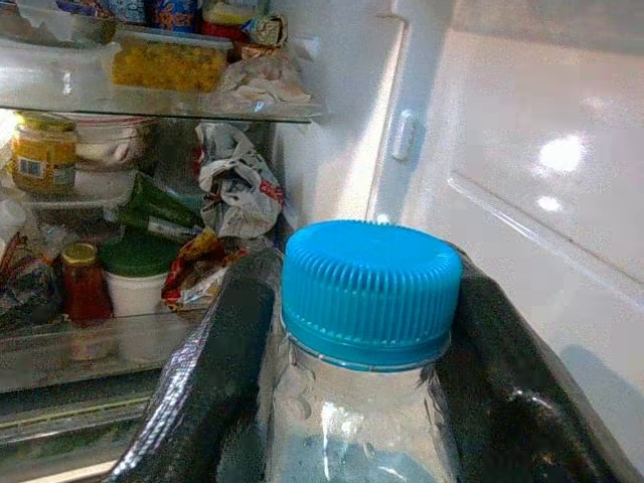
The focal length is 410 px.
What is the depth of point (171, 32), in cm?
50.1
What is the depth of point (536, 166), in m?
0.20
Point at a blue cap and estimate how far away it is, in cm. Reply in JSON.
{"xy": [369, 291], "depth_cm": 6.0}
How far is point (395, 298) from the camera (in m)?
0.06
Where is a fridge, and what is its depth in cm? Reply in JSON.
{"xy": [479, 123], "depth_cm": 23.3}
